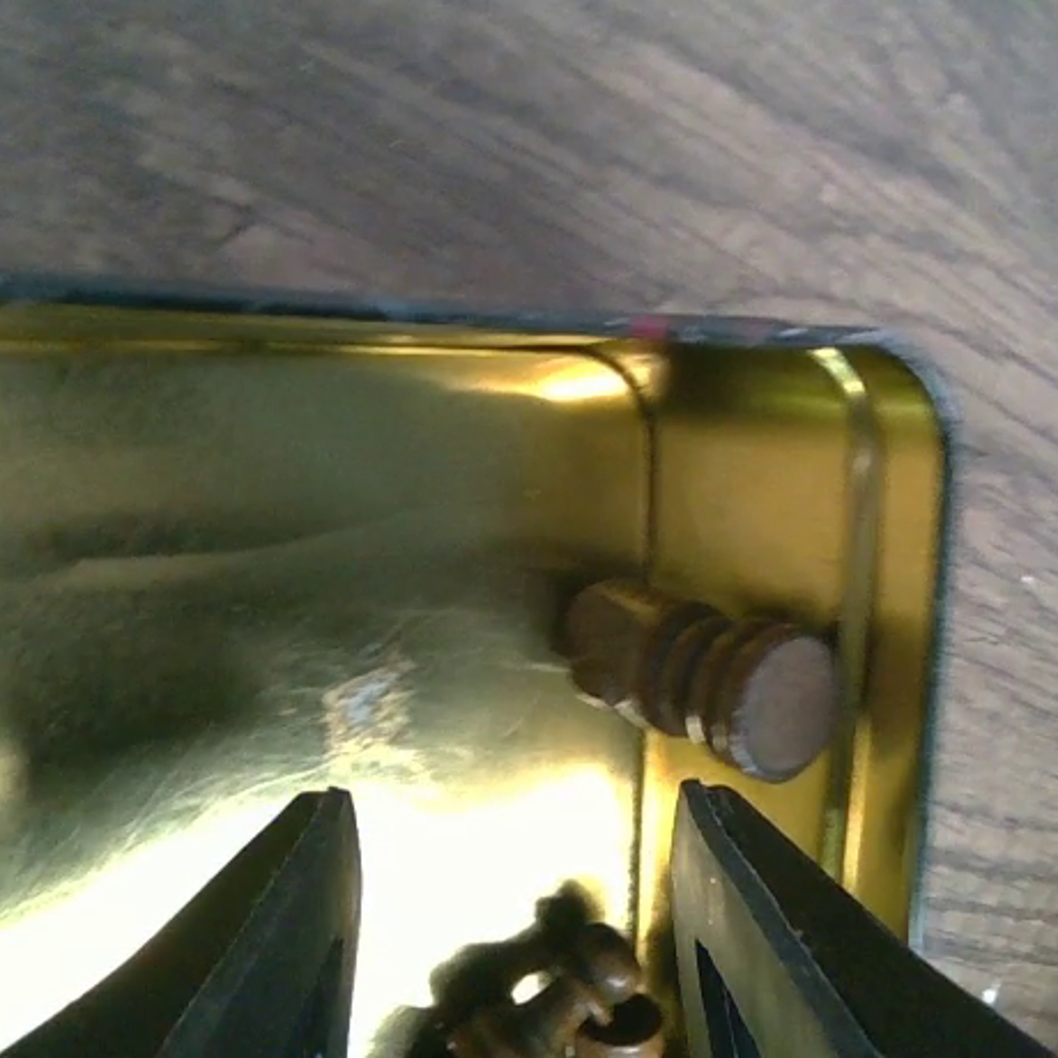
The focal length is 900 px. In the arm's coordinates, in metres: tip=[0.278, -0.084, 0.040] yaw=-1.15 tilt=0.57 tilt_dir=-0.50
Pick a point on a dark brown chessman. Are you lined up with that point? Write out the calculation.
Dark brown chessman: pixel (746, 688)
Going straight down, the gripper lands at: (416, 750)
Offset right in the picture ≈ 0.021 m
Offset up in the picture ≈ 0.016 m
Picture right, in the arm's axes = (cos(yaw), sin(yaw)) = (cos(-1.15), sin(-1.15)) = (0.408, -0.913)
Picture up, in the arm's axes = (-sin(yaw), cos(yaw)) = (0.913, 0.408)
Move = offset right · picture right + offset up · picture up = 0.021 · (0.408, -0.913) + 0.016 · (0.913, 0.408) = (0.023, -0.013) m
Goal = tip + move = (0.278, -0.084) + (0.023, -0.013) = (0.301, -0.097) m
Distance to move = √(0.023² + (-0.013)²) = 0.026 m
Lined up (within 0.02 m)? 0.026 ≥ 0.02, so no
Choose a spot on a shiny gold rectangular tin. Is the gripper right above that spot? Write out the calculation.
Shiny gold rectangular tin: pixel (139, 564)
Going straight down, the gripper lands at: (416, 750)
Offset right in the picture ≈ -0.034 m
Offset up in the picture ≈ 0.029 m
Picture right, in the arm's axes = (cos(yaw), sin(yaw)) = (cos(-1.15), sin(-1.15)) = (0.408, -0.913)
Picture up, in the arm's axes = (-sin(yaw), cos(yaw)) = (0.913, 0.408)
Move = offset right · picture right + offset up · picture up = -0.034 · (0.408, -0.913) + 0.029 · (0.913, 0.408) = (0.013, 0.043) m
Goal = tip + move = (0.278, -0.084) + (0.013, 0.043) = (0.291, -0.041) m
Distance to move = √(0.013² + 0.043²) = 0.045 m
Lined up (within 0.02 m)? 0.045 ≥ 0.02, so no
